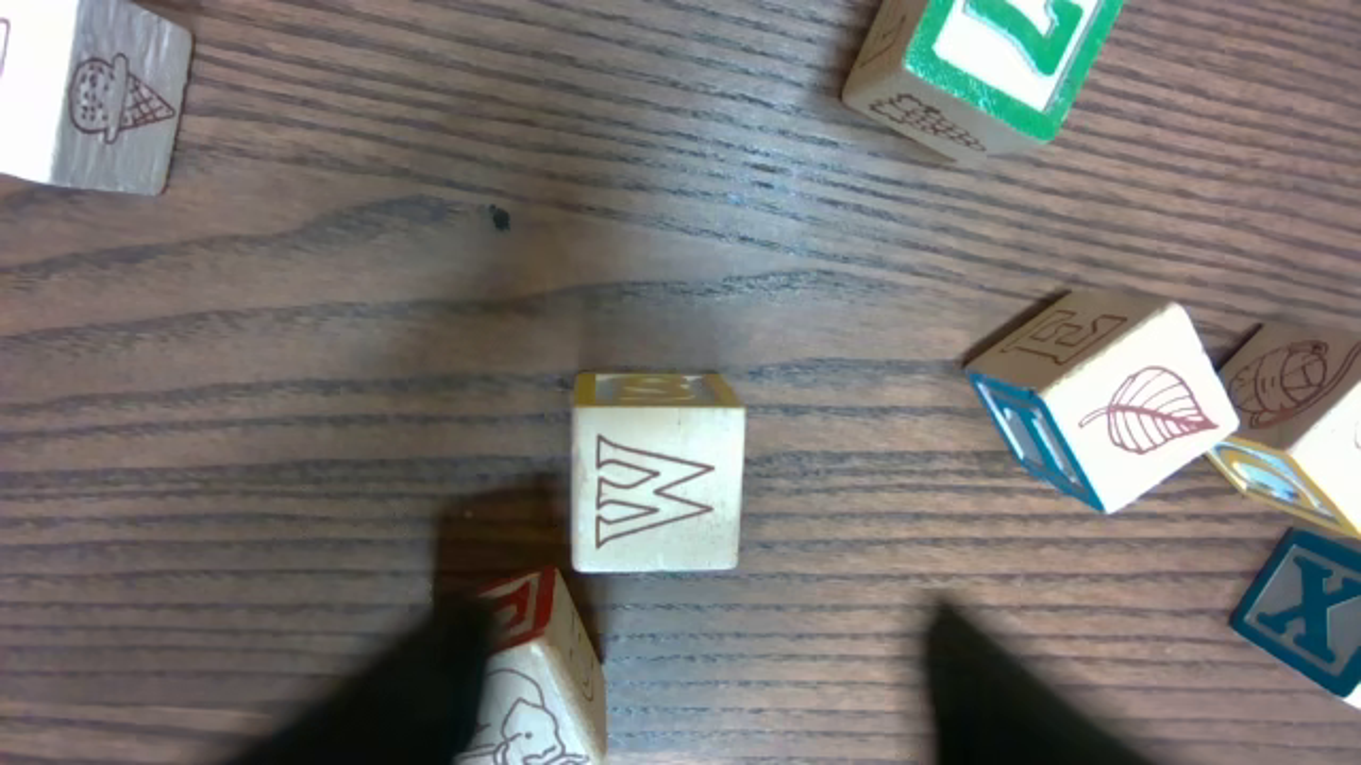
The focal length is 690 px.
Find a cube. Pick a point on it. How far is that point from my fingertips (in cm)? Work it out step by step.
Where the fingertips would meet: at (677, 628), depth ≈ 9.5 cm
Cube: at (660, 423), depth ≈ 11.7 cm
Forward = object depth - fingertip depth = 11.7 - 9.5 = 2.2 cm
Right of the fingertips ≈ -0.3 cm
Down from the fingertips ≈ -2.7 cm
Total distance = √(forward² + right² + down²) = √(2.2² + (-0.3)² + (-2.7)²) = 3.5 cm
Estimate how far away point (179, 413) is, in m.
0.138
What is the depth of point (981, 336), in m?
0.152
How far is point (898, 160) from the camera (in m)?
0.143
